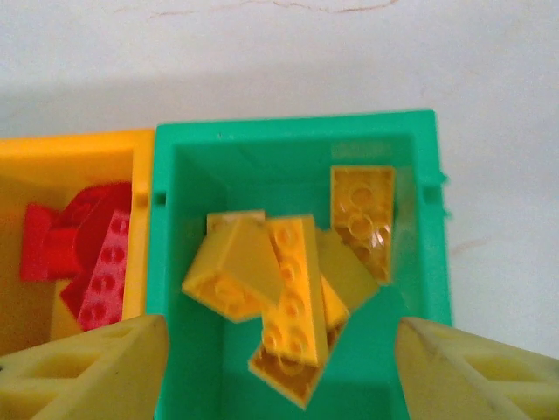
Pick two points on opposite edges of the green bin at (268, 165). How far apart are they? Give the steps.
True span ≈ 11.8 cm
Edge pixels: (149, 277), (445, 263)
Span in pixels = sqrt((445 - 149)^2 + (277 - 263)^2) = 296 px
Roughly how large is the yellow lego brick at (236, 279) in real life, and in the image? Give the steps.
True span ≈ 4.4 cm
Edge pixels: (220, 313), (264, 225)
Span in pixels = sqrt((264 - 220)^2 + (313 - 225)^2) = 98 px
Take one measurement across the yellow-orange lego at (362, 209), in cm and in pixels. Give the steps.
True span ≈ 5.0 cm
Edge pixels: (362, 166), (362, 262)
Span in pixels = 262 - 166 = 96 px
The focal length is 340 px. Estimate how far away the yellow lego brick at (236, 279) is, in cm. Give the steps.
Distance from the camera = focal length * true span / span in pixels = 340 * 4.4 / 98 = 15.3 cm
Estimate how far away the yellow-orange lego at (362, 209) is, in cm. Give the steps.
Distance from the camera = focal length * true span / span in pixels = 340 * 5.0 / 96 = 17.7 cm
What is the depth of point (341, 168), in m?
0.178
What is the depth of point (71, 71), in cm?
26.4
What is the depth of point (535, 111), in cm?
20.4
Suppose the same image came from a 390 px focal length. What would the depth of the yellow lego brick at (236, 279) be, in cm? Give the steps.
Distance from the camera = focal length * true span / span in pixels = 390 * 4.4 / 98 = 17.5 cm
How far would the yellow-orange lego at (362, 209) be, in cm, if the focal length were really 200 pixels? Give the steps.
Distance from the camera = focal length * true span / span in pixels = 200 * 5.0 / 96 = 10.4 cm
